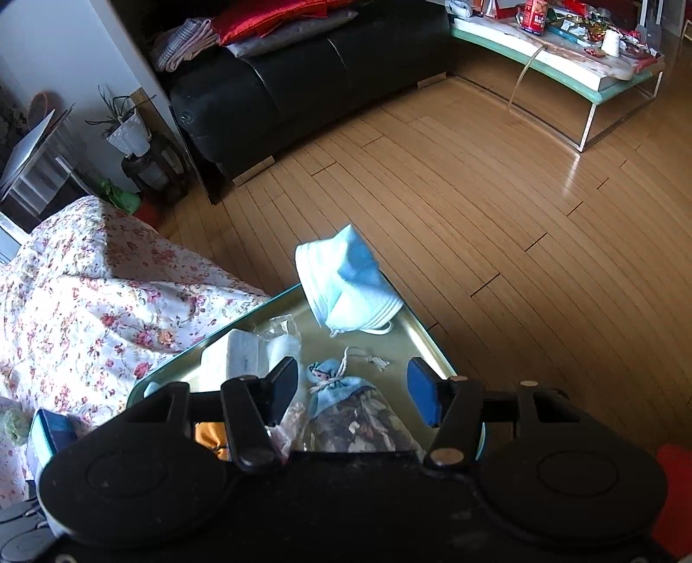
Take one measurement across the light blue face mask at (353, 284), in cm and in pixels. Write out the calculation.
Actual size ≈ 6.2 cm
Edges: (309, 303), (381, 273)
Apparent size = √((381 - 309)² + (303 - 273)²) = 78 px
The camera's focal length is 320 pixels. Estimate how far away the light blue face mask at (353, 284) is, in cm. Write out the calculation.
Distance = focal length · actual size / apparent size = 320 · 6.2 / 78 = 25.4 cm
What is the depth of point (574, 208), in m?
0.727
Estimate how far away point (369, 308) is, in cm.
23.4
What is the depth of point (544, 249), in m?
0.694
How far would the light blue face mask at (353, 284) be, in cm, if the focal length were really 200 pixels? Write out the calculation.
Distance = focal length · actual size / apparent size = 200 · 6.2 / 78 = 15.9 cm
